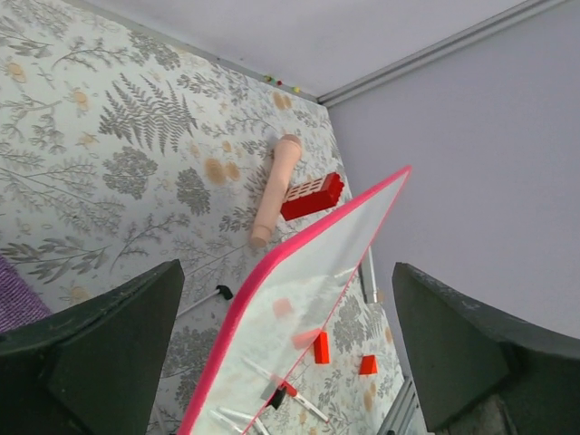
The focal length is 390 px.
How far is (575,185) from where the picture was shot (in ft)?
2.558

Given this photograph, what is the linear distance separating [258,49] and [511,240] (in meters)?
0.657

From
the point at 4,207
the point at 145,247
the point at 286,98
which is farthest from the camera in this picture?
the point at 286,98

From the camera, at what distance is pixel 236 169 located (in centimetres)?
58.3

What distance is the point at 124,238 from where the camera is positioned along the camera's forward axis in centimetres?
38.6

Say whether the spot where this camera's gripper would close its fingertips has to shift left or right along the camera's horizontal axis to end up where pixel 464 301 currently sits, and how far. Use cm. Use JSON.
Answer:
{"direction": "right", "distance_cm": 4.7}

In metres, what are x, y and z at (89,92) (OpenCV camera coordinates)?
(-0.205, -0.127, 0.396)

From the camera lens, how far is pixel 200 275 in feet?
1.513

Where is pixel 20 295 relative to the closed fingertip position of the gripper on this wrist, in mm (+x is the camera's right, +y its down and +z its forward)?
(-181, 33, 112)

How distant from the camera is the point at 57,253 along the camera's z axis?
32.6 centimetres

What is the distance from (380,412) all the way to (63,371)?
0.824 meters

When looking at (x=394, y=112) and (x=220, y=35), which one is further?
(x=394, y=112)

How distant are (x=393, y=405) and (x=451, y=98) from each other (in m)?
0.694

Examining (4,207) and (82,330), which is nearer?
(82,330)

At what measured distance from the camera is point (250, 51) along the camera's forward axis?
2.195 ft

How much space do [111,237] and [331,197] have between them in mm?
338

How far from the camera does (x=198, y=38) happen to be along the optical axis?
580 mm

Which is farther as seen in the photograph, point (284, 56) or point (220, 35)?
point (284, 56)

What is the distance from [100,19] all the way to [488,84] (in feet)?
2.491

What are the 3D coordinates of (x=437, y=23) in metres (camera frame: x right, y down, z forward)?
(0.289, -0.382, 0.762)

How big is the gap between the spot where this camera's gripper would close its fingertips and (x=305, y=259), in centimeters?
6.8

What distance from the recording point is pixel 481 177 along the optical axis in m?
0.858

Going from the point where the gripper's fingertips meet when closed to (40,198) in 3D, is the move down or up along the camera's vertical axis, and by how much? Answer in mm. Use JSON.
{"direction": "up", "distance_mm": 37}

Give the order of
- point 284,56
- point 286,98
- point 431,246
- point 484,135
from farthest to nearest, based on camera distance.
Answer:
point 431,246 > point 484,135 > point 286,98 > point 284,56

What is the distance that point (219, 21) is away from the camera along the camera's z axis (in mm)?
555

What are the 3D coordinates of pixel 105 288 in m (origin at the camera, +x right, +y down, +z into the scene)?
(-0.169, 0.065, 0.354)

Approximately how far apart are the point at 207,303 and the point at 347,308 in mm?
393
